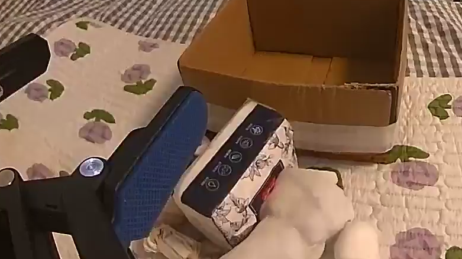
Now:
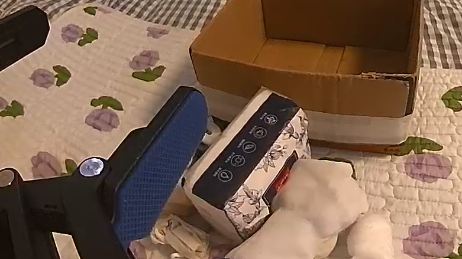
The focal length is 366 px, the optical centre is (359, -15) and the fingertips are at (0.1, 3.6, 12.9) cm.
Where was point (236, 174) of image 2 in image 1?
[223, 183]
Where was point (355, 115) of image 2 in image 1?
[340, 124]
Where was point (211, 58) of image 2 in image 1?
[199, 71]
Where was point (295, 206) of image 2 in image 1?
[282, 214]
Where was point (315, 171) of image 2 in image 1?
[301, 180]
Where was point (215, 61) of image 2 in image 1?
[203, 73]
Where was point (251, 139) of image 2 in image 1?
[237, 149]
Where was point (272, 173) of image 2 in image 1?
[258, 182]
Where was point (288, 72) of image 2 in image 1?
[274, 84]
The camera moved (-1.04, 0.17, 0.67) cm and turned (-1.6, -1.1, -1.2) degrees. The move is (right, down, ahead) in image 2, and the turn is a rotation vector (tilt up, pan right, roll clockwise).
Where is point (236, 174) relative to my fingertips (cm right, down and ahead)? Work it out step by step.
Match in image 1: (223, 183)
Lens distortion: too large to triangulate
Depth ≈ 22.1 cm
Right of the camera ≈ -8.6 cm
Down from the camera ≈ 13.3 cm
Offset = (right, down, depth) − fingertips = (-8.6, 13.3, 22.1) − (0.1, 3.6, 12.9) = (-8.7, 9.7, 9.2) cm
Between the fingers? no
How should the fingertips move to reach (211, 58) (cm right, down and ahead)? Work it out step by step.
Match in image 1: (199, 71)
Lens distortion: too large to triangulate
Depth ≈ 31.4 cm
Right of the camera ≈ -13.7 cm
Down from the camera ≈ 6.8 cm
Offset = (right, down, depth) − fingertips = (-13.7, 6.8, 31.4) − (0.1, 3.6, 12.9) = (-13.8, 3.2, 18.5) cm
Between the fingers? no
